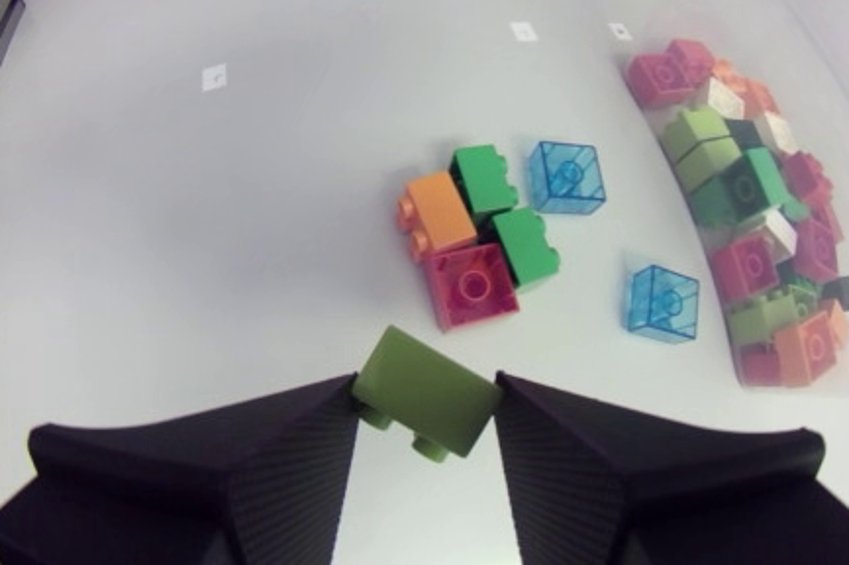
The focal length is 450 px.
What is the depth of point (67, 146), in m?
0.201
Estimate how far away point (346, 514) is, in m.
0.171
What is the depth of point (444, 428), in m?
0.097
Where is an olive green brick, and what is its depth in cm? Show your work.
Pixel: (430, 387)
Edge pixels: (366, 364), (480, 432)
Apparent size = √((480 - 366)² + (432 - 364)²) = 133 px
True size ≈ 3.1 cm
Depth = focal length × true size / apparent size = 450 × 3.1 / 133 = 10.5 cm
